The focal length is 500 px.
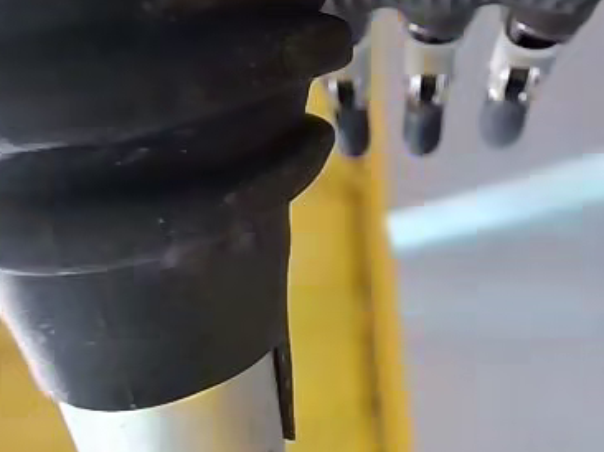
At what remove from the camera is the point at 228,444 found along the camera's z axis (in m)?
0.08

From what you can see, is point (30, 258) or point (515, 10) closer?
point (30, 258)

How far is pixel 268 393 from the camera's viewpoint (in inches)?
3.29

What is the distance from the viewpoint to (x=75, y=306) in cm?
6.9

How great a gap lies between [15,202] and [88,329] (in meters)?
0.02

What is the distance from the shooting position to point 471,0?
0.325 feet

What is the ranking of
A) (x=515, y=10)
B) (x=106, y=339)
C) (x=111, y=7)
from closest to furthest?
1. (x=111, y=7)
2. (x=106, y=339)
3. (x=515, y=10)

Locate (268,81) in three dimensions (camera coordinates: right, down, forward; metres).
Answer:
(-0.004, -0.017, 0.060)

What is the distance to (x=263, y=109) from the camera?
0.06m

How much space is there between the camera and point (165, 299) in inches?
2.74

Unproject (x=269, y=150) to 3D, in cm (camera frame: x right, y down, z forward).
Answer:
(-0.4, -1.0, 6.7)

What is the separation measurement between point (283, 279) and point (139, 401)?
2.7cm

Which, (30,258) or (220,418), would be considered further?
(220,418)

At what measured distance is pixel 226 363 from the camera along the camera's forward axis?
7.8 centimetres

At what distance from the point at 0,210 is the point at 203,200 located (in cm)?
2.2

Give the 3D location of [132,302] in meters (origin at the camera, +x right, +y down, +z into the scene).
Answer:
(-0.022, 0.010, 0.069)

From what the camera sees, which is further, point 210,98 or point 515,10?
point 515,10

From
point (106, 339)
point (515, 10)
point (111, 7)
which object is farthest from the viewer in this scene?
point (515, 10)

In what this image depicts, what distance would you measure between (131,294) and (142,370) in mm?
13

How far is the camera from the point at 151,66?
5.3 centimetres

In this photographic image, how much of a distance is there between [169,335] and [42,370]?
1.9cm

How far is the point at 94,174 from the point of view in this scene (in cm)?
6.1

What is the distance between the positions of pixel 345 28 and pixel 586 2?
0.06 meters
